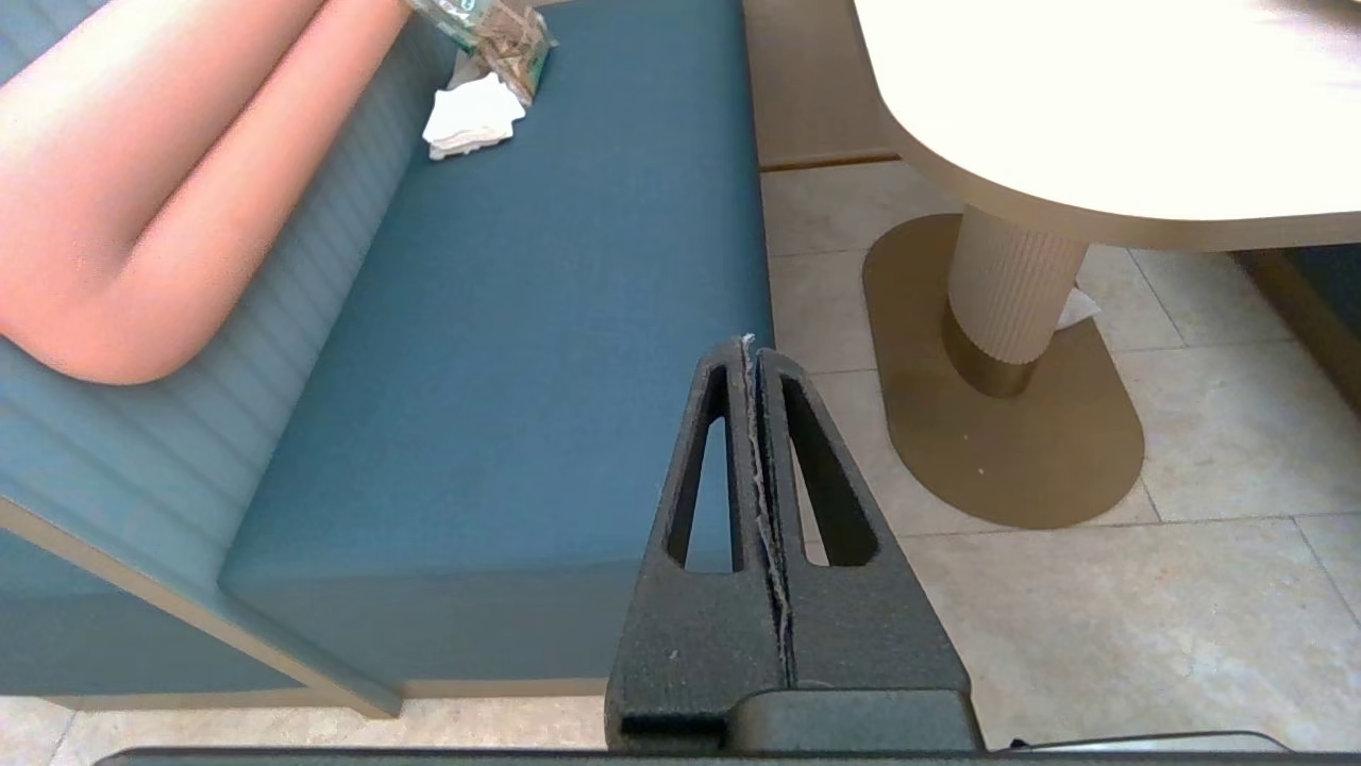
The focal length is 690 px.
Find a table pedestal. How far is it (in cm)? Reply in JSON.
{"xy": [1013, 421], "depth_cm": 105.8}
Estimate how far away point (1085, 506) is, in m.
0.964
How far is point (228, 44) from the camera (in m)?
0.661
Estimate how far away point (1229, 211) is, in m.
0.336
